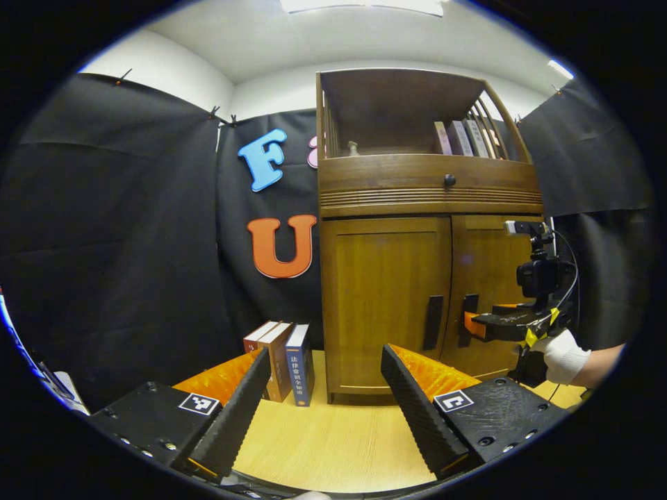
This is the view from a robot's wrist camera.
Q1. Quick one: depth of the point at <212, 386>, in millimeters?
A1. 82 millimeters

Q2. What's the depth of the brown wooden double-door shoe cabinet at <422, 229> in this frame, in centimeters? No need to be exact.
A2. 41 centimeters

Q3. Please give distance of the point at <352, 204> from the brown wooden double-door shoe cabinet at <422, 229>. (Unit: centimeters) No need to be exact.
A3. 15 centimeters

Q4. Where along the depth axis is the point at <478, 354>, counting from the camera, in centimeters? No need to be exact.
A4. 40 centimeters

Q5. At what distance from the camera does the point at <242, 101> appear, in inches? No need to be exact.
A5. 40 inches

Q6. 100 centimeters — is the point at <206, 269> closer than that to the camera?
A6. Yes

